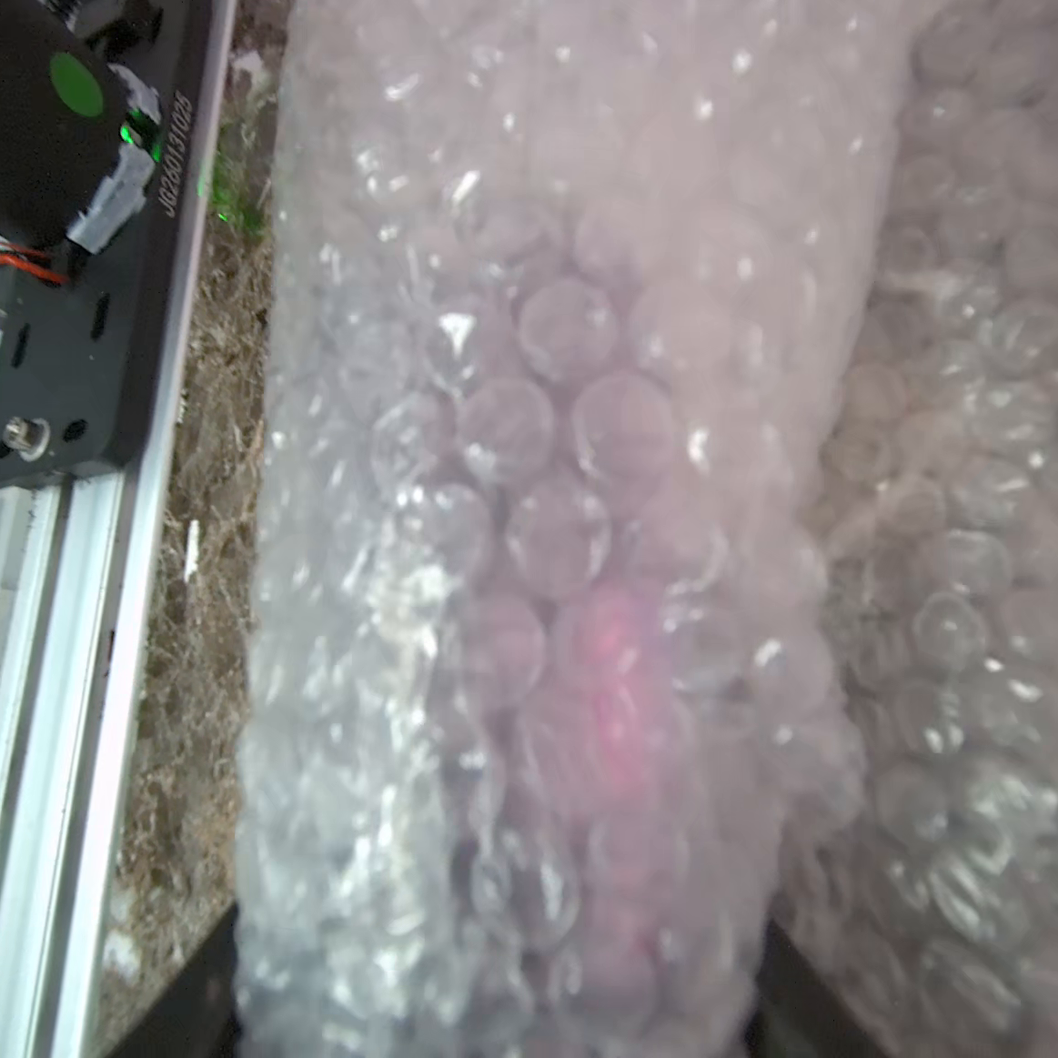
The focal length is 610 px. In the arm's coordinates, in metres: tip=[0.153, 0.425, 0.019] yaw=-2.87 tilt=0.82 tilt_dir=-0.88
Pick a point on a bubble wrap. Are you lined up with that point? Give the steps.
Bubble wrap: at (579, 180)
Spot straight below the gripper: (531, 842)
Error right in the picture ≈ 0.029 m
Error up in the picture ≈ 0.073 m
Picture right, in the arm's axes = (cos(yaw), sin(yaw)) = (cos(-2.87), sin(-2.87)) = (-0.963, -0.268)
Picture up, in the arm's axes = (-sin(yaw), cos(yaw)) = (0.268, -0.963)
Move = error right × picture right + error up × picture up = 0.029 × (-0.963, -0.268) + 0.073 × (0.268, -0.963) = (-0.008, -0.078) m
Goal = tip + move = (0.153, 0.425) + (-0.008, -0.078) = (0.145, 0.347) m
Distance to move = √((-0.008)² + (-0.078)²) = 0.078 m
Lined up (within 0.02 m)? 0.078 ≥ 0.02, so no
